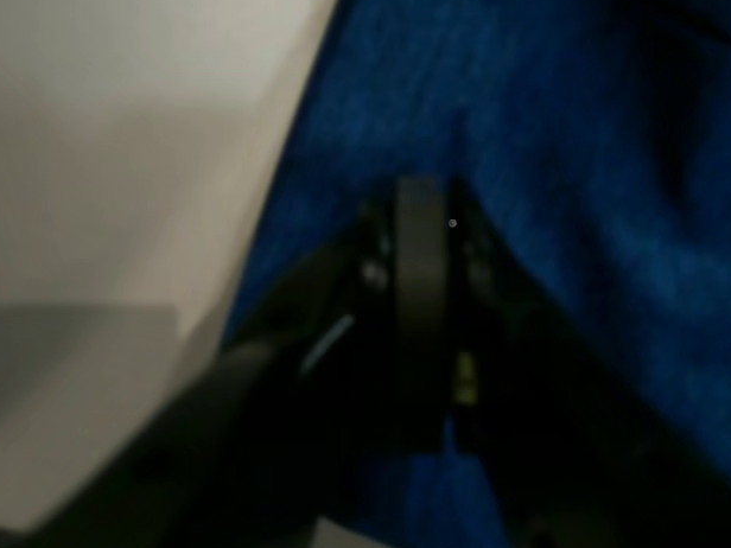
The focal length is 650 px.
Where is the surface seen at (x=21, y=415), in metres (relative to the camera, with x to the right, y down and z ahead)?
(-0.065, 0.027, 0.128)

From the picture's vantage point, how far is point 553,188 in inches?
4.49

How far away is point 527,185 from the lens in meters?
0.114

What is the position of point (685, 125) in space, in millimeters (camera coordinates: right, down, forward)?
(57, -27, 110)

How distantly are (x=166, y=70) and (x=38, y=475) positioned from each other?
0.080 metres

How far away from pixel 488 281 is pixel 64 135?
0.084m

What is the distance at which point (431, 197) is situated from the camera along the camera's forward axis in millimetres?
106

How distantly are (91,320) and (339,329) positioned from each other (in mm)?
62

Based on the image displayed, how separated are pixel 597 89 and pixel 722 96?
2.1cm

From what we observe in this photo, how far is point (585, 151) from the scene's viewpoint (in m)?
0.113

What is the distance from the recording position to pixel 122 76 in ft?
0.396

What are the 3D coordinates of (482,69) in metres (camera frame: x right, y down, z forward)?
(0.021, -0.037, 0.113)

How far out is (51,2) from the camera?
12.1cm

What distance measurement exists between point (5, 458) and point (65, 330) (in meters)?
0.028

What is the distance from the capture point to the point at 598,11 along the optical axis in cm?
10.9

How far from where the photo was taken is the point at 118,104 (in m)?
0.121

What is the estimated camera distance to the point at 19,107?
12.3cm

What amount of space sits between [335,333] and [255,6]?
67 millimetres
